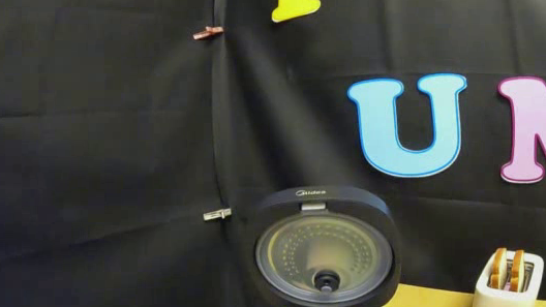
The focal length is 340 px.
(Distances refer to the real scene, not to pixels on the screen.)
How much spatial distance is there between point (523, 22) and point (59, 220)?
133.0 centimetres

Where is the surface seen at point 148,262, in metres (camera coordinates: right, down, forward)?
(-0.397, 0.352, 0.928)

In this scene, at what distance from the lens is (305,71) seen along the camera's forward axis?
40.74 inches

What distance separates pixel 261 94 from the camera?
112.2 cm

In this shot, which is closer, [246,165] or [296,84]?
[296,84]

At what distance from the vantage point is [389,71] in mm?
870

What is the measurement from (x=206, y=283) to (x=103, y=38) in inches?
38.28

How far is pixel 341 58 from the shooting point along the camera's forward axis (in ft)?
3.140

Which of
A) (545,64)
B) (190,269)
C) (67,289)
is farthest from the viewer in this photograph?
(190,269)

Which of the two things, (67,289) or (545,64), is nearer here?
(545,64)

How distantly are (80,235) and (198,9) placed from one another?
964 millimetres

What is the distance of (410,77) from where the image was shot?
835 millimetres

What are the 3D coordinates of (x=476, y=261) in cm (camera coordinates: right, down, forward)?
(54.8, 32.4, 74.7)

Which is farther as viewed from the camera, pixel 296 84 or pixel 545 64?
pixel 296 84

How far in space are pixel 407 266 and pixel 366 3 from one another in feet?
2.981

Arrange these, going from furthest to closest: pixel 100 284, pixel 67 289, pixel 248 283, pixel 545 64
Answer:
pixel 248 283, pixel 100 284, pixel 67 289, pixel 545 64

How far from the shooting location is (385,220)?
1.324 ft

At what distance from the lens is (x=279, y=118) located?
108.7 centimetres

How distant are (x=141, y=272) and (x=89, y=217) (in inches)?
9.73

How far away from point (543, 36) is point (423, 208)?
2.108ft

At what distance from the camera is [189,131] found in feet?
3.658

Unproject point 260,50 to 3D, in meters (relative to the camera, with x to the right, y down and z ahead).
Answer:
(-0.060, -0.411, 1.128)

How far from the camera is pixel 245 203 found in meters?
1.171
